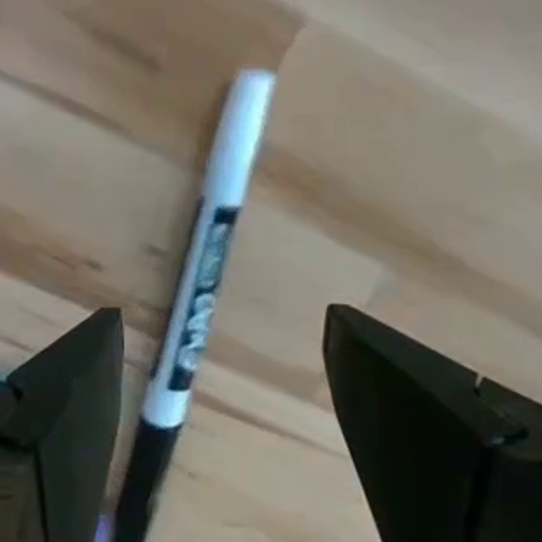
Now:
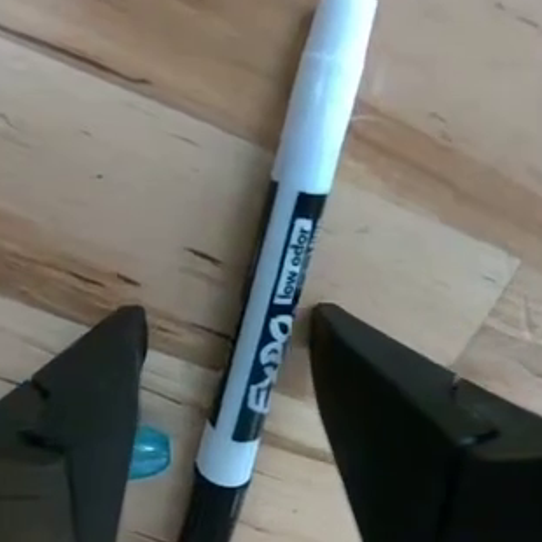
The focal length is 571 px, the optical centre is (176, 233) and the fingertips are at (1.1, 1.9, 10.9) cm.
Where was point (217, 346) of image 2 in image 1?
[156, 317]
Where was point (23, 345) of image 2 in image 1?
[17, 307]
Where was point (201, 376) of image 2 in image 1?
[147, 342]
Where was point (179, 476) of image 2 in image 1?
[127, 422]
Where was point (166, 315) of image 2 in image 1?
[121, 293]
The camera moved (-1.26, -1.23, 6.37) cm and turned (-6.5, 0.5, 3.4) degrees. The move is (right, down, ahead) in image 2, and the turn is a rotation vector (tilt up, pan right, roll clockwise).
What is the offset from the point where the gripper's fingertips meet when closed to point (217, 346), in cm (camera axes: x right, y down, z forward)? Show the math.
Match in image 1: (156, 317)
Lens distortion: small
Corrected for the turn = (156, 317) rotated by (6.5, -0.5, -3.4) degrees = (154, 253)
Disparity in y = 253 - 346 = -93 px
Pixels from centre = 253 - 233 = 20 px
Depth = (focal length · move down - pixels from centre · move ahead) / disparity = (571 · (-1.23) - 20 · 6.37) / (-93) = (-702.33 - 127.4) / (-93) = -829.73 / (-93) = 8.9 cm
Right of the camera = (x - centre x) · depth / focal length = (217 - 176) · 8.9 / 571 = 0.6 cm
Down from the camera = (y - centre y) · depth / focal length = (346 - 233) · 8.9 / 571 = 1.8 cm
Offset = (right, down, depth) - fingertips = (0.6, 1.8, 8.9) - (1.1, 1.9, 10.9) = (-0.5, -0.1, -2.0) cm
Is that point where the fingertips would close? yes
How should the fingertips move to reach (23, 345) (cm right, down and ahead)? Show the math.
Match in image 1: (17, 307)
Lens distortion: small
Corrected for the turn = (17, 307) rotated by (6.5, -0.5, -3.4) degrees = (16, 251)
Disparity in y = 251 - 345 = -94 px
Pixels from centre = 251 - 233 = 18 px
Depth = (focal length · move down - pixels from centre · move ahead) / disparity = (571 · (-1.23) - 18 · 6.37) / (-94) = (-702.33 - 114.66) / (-94) = -816.99 / (-94) = 8.7 cm
Right of the camera = (x - centre x) · depth / focal length = (23 - 176) · 8.7 / 571 = -2.3 cm
Down from the camera = (y - centre y) · depth / focal length = (345 - 233) · 8.7 / 571 = 1.7 cm
Offset = (right, down, depth) - fingertips = (-2.3, 1.7, 8.7) - (1.1, 1.9, 10.9) = (-3.4, -0.2, -2.2) cm
Is that point where the fingertips would close? maybe
